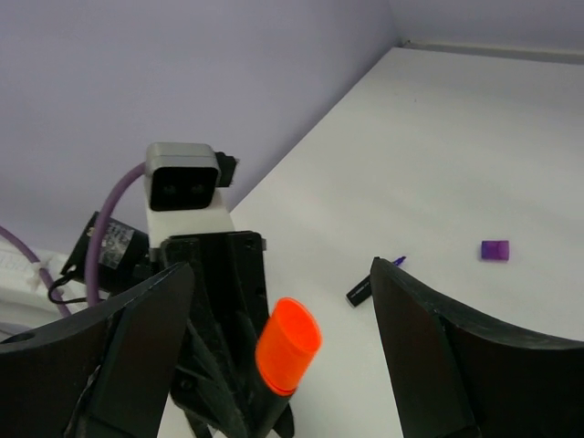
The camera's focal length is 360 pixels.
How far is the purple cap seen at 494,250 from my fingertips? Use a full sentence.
Distance from the claw tips to the purple cap seen at 494,250 is estimated at 38.7 centimetres.
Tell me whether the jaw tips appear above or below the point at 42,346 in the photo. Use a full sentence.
The jaw tips appear above the point at 42,346 in the photo.
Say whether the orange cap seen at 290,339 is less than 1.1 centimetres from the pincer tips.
No
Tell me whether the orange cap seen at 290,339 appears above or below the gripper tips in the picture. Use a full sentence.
In the picture, the orange cap seen at 290,339 is below the gripper tips.
